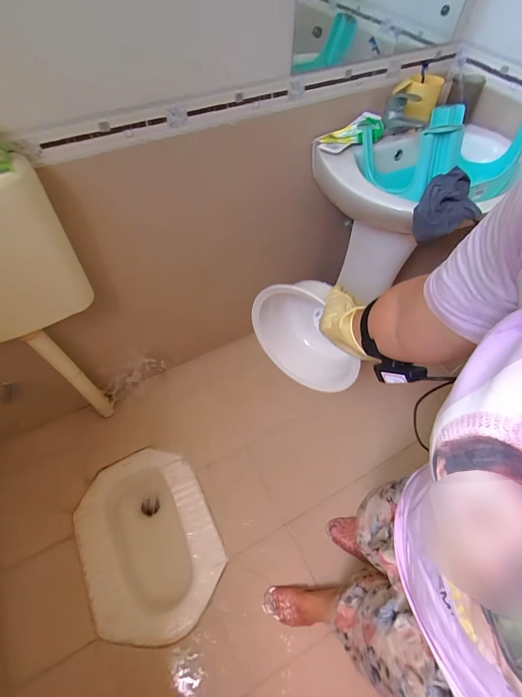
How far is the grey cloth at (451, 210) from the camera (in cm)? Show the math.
Edge pixels: (413, 237), (480, 209)
Real span ≈ 15.0 cm
Span in pixels = sqrt((480 - 413)^2 + (237 - 209)^2) = 73 px
Focal length ≈ 340 px
Depth = focal length * real span / span in pixels = 340 * 15.0 / 73 = 69.9 cm
